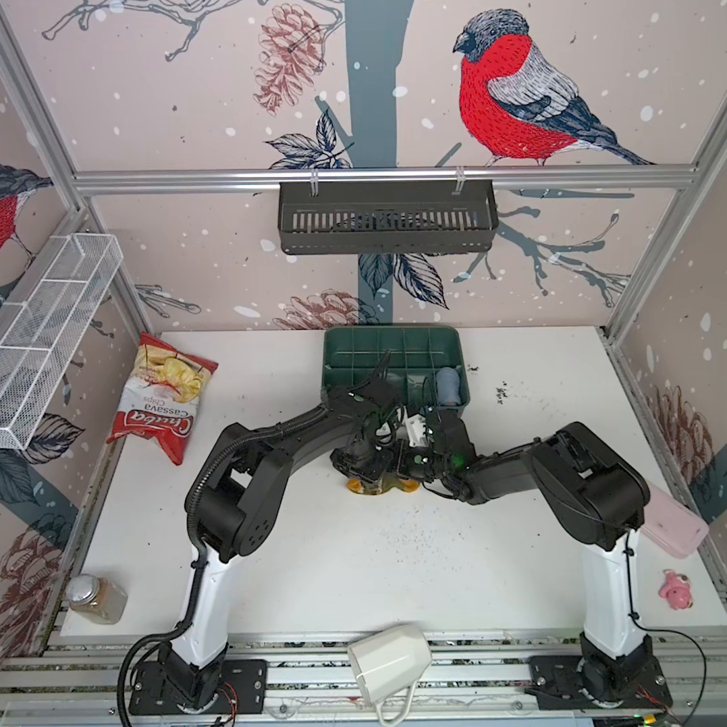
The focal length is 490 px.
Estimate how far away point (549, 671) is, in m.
0.75
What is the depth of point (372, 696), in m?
0.68
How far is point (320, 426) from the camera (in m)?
0.65
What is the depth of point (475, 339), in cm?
122.6
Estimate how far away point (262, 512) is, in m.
0.54
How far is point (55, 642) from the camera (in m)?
0.81
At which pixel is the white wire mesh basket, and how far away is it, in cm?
(0, 405), 70.6 cm
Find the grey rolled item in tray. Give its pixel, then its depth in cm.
(447, 381), 104.0 cm
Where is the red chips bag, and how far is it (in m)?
(166, 383), 1.052 m
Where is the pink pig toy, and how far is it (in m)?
(676, 588), 0.819 m
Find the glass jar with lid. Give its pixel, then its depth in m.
(102, 601), 0.762 m
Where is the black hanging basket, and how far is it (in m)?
(314, 221), 0.947 m
